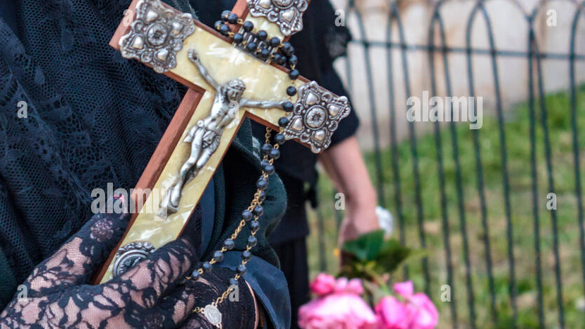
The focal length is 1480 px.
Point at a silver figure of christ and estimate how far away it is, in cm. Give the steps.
Position in the image: (209, 131)
Edge pixels: (163, 217), (235, 80)
Size in the image = √((235 − 163)² + (217 − 80)²) = 155 px
Real size ≈ 9.7 cm
Distance = focal length × real size ÷ size in the image = 1480 × 9.7 ÷ 155 = 92.6 cm
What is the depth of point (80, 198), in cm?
93.3
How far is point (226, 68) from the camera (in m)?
0.932
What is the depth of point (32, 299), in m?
0.877
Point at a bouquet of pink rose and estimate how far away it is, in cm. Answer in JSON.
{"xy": [373, 318], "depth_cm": 171.5}
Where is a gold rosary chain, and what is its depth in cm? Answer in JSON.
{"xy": [226, 295], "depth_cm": 94.4}
